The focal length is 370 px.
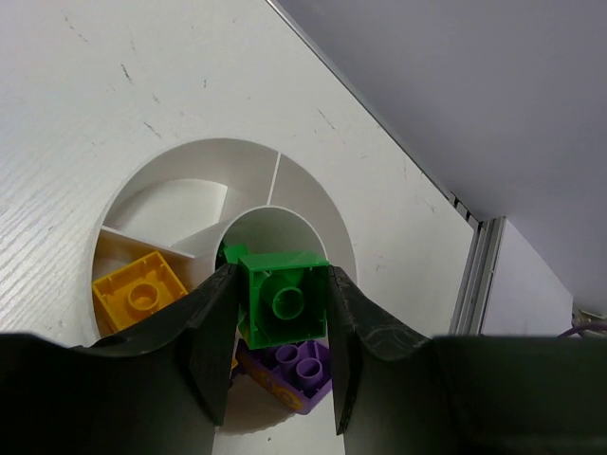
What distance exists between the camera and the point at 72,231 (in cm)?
22.9

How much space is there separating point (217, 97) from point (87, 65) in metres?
0.10

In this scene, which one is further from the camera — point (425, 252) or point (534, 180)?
point (534, 180)

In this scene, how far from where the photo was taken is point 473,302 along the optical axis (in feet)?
1.56

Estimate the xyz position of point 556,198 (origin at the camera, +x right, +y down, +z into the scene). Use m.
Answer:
(0.334, -0.042, 0.473)

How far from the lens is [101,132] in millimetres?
250

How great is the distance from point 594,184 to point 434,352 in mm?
526

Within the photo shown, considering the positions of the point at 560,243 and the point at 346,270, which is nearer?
the point at 346,270

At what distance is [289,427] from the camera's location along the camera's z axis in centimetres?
28.9

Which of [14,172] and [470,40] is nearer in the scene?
[14,172]

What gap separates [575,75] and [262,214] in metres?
0.36

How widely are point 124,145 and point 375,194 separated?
24.6 cm

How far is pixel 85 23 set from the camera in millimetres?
257

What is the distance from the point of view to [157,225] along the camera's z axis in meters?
0.24

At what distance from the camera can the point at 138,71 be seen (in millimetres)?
273

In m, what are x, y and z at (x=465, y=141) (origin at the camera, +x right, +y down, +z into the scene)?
(0.209, -0.111, 0.458)

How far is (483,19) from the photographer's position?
0.35 meters
